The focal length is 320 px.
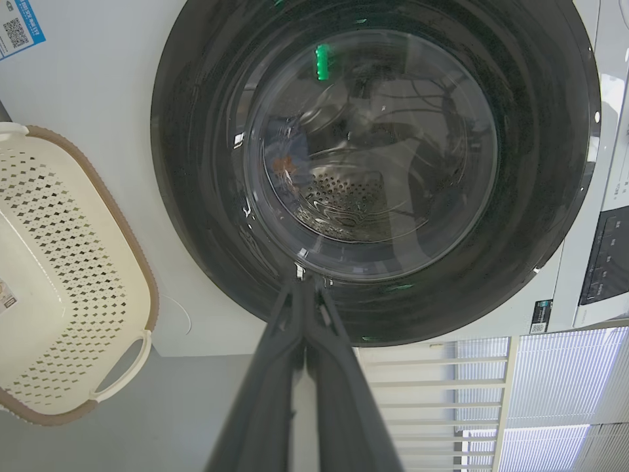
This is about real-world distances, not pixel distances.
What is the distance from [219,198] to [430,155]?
0.810 feet

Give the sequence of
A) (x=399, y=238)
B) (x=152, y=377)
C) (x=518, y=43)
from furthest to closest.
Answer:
(x=152, y=377) → (x=399, y=238) → (x=518, y=43)

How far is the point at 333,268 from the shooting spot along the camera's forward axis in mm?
439

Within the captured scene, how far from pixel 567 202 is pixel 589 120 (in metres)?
0.08

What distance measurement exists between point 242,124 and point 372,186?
17.0 centimetres

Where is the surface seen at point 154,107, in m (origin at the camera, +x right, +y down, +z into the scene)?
(-0.165, -0.132, 0.322)

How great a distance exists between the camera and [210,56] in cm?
29.4

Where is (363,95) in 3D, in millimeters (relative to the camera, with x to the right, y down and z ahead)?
(52, -153, 346)

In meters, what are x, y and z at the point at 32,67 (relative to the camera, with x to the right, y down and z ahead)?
(-0.325, -0.194, 0.347)

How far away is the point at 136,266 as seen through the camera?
1.430 ft

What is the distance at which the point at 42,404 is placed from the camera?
0.33 metres

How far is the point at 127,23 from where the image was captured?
0.31 m

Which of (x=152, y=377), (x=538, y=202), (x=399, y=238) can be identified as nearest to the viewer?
(x=538, y=202)

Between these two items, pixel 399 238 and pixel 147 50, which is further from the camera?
pixel 399 238

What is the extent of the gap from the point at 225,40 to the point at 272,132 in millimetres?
108

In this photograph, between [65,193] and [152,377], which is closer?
[65,193]

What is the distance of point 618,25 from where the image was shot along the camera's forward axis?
263mm

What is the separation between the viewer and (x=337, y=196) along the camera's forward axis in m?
0.41

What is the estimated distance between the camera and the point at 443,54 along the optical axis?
0.984 ft

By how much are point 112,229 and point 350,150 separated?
32.2cm

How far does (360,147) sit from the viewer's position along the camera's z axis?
377mm

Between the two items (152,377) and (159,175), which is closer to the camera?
(159,175)

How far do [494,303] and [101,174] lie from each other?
517 millimetres
